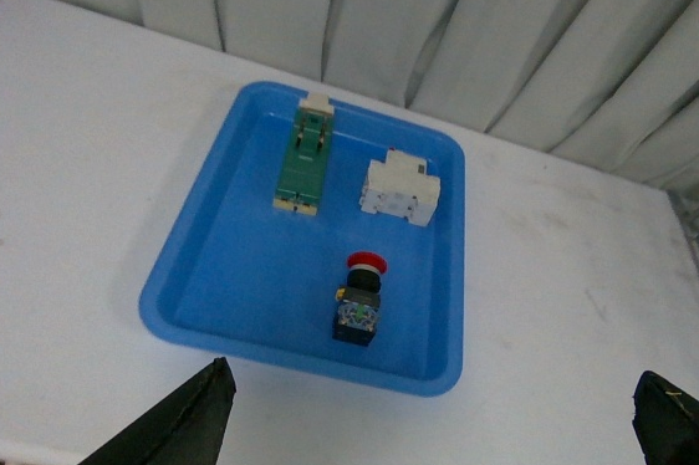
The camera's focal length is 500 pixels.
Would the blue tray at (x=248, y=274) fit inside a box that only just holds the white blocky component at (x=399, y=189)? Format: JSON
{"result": "no"}
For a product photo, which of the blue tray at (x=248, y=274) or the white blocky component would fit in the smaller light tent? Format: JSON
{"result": "the white blocky component"}
